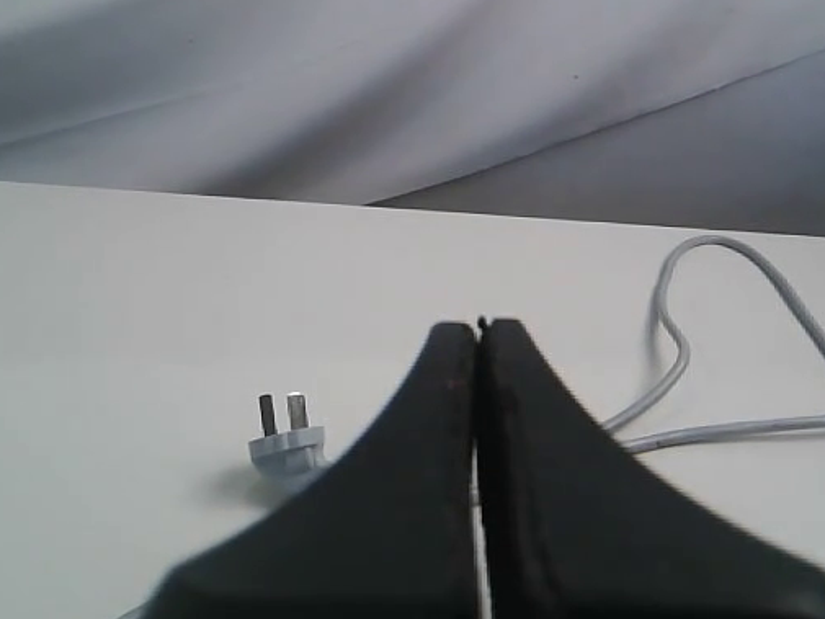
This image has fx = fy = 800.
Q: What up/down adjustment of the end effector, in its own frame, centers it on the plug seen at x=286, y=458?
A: Down by 17.9 centimeters
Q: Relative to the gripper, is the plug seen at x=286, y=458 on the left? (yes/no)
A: Yes
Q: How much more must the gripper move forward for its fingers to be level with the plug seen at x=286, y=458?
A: Approx. 21.6 centimeters
